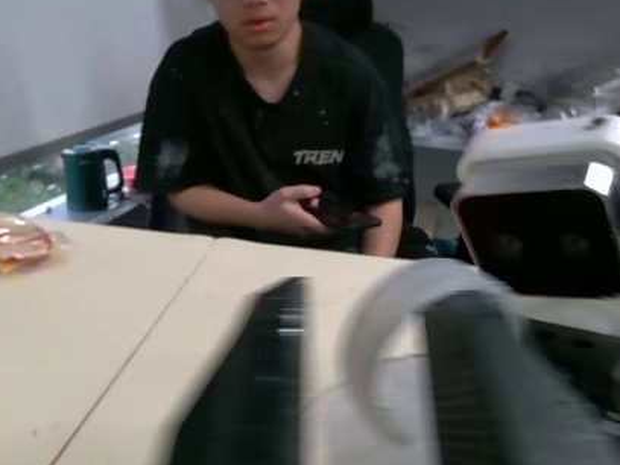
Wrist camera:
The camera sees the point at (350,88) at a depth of 988 millimeters.
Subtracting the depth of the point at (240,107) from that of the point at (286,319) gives -895 millimeters.
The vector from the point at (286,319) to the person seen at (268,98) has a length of 921 millimeters.
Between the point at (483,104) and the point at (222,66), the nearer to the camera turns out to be the point at (222,66).
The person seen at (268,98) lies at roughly 974 millimeters from the camera.
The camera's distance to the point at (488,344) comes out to 79 millimeters.
